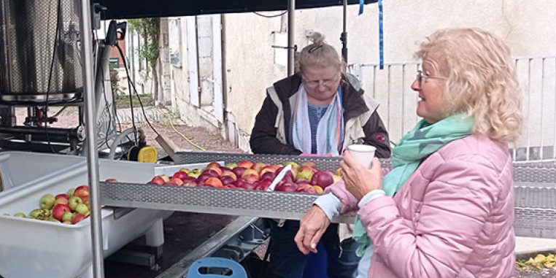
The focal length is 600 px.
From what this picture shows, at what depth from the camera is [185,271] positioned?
2442 millimetres

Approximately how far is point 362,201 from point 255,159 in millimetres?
1190

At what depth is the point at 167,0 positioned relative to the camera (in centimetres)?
538

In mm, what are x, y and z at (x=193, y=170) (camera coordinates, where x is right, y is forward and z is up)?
(-374, 2663, -139)

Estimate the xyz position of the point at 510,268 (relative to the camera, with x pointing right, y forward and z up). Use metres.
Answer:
(0.65, 1.72, -0.36)

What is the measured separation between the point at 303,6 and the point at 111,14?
1963mm

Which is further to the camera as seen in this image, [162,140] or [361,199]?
[162,140]

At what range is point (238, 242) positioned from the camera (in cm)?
300

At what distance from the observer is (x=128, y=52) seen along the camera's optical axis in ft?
65.5

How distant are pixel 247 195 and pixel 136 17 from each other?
4138mm

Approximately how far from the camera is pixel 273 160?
2856 mm

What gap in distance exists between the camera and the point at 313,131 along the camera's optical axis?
129 inches

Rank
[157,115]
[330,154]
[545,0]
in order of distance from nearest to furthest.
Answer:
[330,154] → [545,0] → [157,115]

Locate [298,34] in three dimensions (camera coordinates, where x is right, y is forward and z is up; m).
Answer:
(0.27, 7.76, 1.35)

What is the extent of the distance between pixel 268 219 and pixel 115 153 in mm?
1292

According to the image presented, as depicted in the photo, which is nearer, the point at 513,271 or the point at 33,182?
the point at 513,271

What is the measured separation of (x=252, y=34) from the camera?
9.52 m

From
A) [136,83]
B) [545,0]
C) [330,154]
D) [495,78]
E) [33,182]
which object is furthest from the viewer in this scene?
[136,83]

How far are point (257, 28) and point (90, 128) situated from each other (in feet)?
25.0

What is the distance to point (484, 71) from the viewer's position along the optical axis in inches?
64.2

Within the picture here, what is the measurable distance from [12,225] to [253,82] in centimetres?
767

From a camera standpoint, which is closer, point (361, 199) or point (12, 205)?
point (361, 199)

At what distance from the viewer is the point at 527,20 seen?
7.00m
